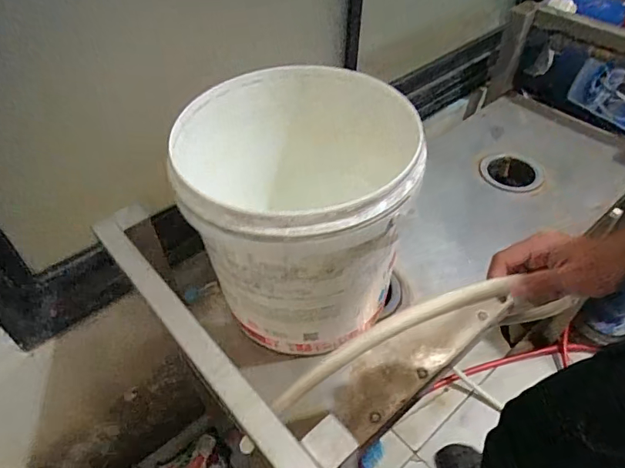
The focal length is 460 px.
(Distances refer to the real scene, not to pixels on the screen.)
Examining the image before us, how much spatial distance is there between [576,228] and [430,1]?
58.0cm

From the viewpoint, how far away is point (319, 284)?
1.805ft

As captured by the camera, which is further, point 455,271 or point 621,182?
point 621,182

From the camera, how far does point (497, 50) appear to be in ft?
3.998

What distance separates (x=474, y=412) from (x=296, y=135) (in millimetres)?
1028

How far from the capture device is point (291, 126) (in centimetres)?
68.8

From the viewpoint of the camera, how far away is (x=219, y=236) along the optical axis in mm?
503

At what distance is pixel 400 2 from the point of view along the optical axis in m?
0.968

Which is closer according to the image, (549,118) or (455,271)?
(455,271)

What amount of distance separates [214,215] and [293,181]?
1.001ft

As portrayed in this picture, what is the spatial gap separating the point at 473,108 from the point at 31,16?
101.4 centimetres

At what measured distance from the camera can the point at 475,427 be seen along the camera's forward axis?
1.283 metres

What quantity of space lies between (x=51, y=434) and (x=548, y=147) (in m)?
1.166

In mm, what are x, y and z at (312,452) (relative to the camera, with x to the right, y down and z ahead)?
(0, 197, 412)

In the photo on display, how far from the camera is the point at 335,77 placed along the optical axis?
0.641m

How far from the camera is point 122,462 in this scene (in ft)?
3.583

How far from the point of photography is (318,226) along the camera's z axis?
0.469 metres

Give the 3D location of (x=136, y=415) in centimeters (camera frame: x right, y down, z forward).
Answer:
(-39.6, 40.7, 102.4)

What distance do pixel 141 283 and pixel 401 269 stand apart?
0.420 m

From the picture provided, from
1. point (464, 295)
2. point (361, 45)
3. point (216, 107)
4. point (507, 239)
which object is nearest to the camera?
point (464, 295)

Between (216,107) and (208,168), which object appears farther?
(208,168)

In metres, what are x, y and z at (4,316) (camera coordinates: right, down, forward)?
(-0.439, 0.118, 0.652)

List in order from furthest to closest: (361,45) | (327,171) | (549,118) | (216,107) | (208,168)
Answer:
(549,118) > (361,45) > (327,171) > (208,168) > (216,107)
